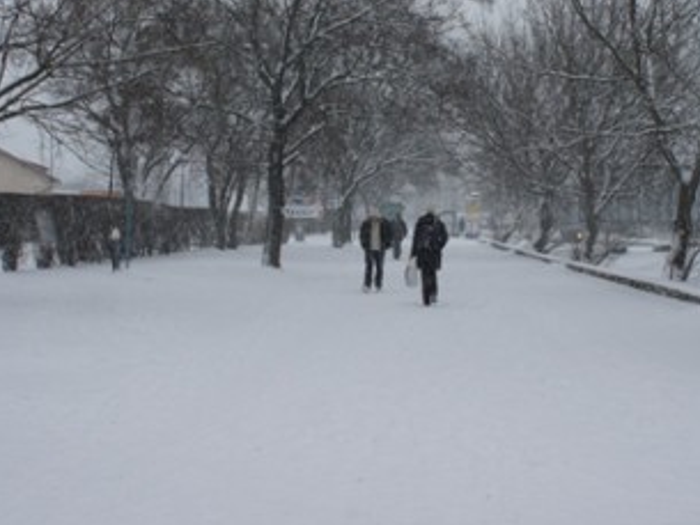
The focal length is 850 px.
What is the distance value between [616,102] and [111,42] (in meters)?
16.8

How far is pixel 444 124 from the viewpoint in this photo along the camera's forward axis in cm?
3122

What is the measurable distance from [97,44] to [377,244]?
6.96 metres

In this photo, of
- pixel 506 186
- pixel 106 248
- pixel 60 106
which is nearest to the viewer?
pixel 60 106

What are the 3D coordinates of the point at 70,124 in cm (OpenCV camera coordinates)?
(-600, -298, 1839)

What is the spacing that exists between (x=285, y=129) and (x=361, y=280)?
537 centimetres

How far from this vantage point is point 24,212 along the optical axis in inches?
851

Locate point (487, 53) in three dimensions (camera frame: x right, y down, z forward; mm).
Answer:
(5685, -8619, 34567)

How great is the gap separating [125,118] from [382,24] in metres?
7.57

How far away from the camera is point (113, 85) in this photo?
50.1ft

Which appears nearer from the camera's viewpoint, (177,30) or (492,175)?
(177,30)

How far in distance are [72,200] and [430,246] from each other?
1296cm

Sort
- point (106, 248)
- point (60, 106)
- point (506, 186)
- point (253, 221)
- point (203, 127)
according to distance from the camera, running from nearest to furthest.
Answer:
point (60, 106) → point (106, 248) → point (203, 127) → point (506, 186) → point (253, 221)

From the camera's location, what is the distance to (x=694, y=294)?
14437mm

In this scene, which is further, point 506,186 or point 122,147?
point 506,186

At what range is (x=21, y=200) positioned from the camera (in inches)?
850

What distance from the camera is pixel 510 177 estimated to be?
40673mm

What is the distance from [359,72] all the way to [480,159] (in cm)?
1615

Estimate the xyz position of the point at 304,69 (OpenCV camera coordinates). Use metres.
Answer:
(-1.36, -5.79, 25.33)

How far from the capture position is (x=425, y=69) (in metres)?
25.2

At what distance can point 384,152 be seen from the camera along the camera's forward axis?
1868 inches

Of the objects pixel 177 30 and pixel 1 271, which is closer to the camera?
pixel 177 30

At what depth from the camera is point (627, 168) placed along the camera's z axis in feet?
89.5
